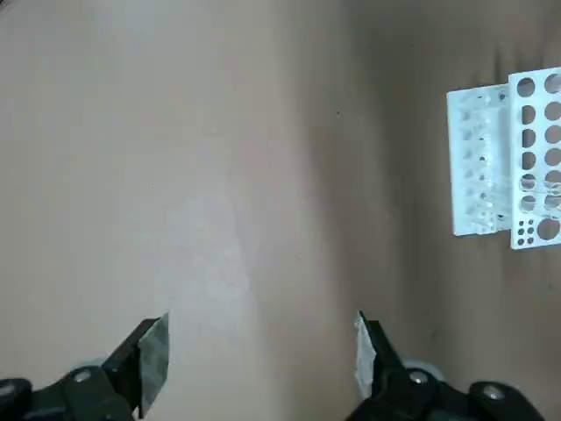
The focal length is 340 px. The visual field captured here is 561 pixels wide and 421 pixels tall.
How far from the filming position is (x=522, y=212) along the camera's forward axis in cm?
43.9

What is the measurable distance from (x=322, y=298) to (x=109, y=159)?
1.296 feet

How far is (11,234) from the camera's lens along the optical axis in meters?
0.524

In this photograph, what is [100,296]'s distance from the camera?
54.4 cm

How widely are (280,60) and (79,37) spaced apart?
28.8 centimetres

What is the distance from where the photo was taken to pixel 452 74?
1.634 ft

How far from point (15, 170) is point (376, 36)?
57.1 centimetres

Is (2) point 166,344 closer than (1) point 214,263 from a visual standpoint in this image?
Yes

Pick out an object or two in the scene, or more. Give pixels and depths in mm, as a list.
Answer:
- rack (503, 158): 487 mm

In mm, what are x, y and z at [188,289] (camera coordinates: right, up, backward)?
(-151, -120, -546)

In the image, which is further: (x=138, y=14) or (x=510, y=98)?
(x=138, y=14)

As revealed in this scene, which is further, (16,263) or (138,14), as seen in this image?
(16,263)

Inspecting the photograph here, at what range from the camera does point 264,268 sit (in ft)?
1.780

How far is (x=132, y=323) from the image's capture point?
55.3 cm

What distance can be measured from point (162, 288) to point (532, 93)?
22.90 inches

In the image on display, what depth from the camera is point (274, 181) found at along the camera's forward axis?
1.705ft

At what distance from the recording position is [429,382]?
0.093 meters

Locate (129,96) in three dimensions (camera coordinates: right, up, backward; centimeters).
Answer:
(-22.3, 17.4, -49.4)
